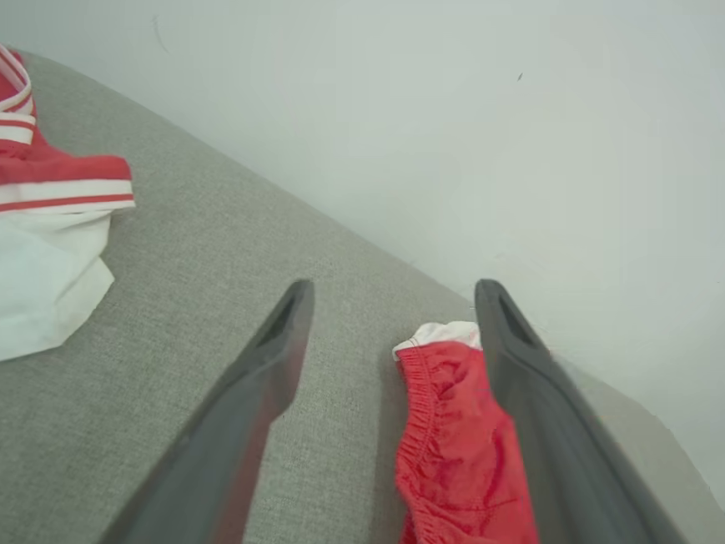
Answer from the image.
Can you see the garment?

yes

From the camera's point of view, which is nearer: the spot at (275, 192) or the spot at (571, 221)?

spot at (275, 192)

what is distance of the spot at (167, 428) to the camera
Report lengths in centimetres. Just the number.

19.4

